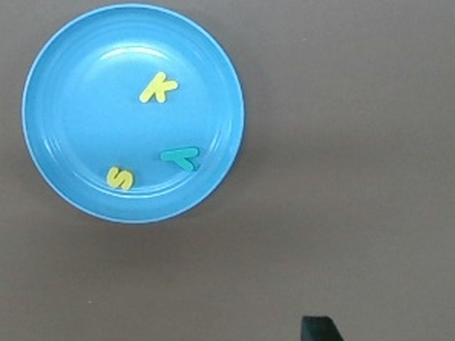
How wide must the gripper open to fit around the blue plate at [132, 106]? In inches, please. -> That'd be about 7.7 inches.
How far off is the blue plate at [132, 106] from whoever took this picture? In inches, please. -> Somewhere near 21.4 inches.
